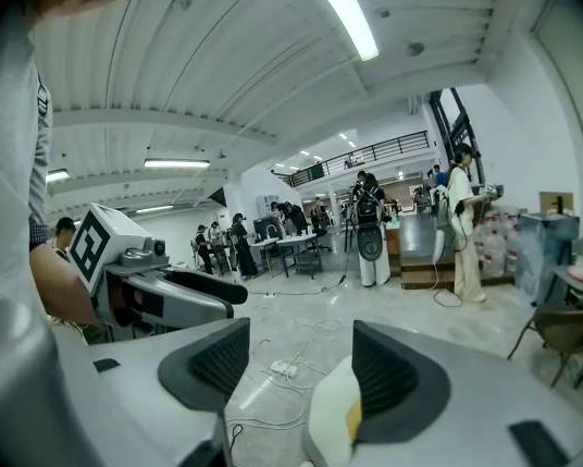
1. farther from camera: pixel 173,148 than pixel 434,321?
yes
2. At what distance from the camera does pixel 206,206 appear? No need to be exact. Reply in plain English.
The camera is separated from pixel 206,206 by 5.5 m.
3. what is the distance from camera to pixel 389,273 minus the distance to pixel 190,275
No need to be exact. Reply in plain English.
The distance from the camera to pixel 389,273 exceeds that to pixel 190,275 by 1.9 m.
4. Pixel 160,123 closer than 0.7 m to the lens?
no
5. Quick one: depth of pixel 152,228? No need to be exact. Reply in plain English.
Looking through the camera, pixel 152,228 is about 4.5 m away.
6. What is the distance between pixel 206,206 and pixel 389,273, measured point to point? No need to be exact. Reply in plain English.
Pixel 206,206 and pixel 389,273 are 5.9 m apart.
